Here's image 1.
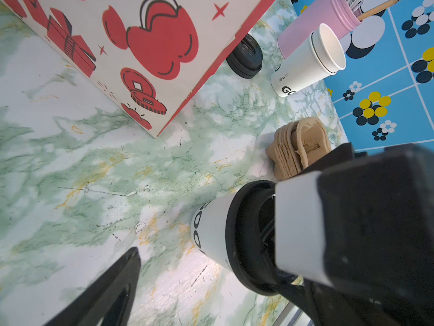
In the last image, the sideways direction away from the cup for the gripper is left.
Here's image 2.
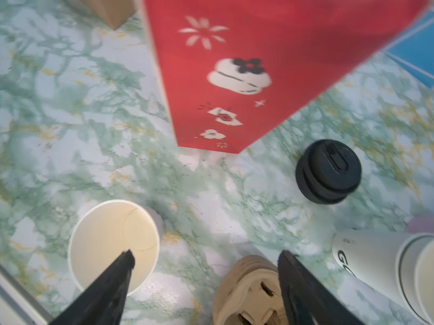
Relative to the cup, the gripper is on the left.
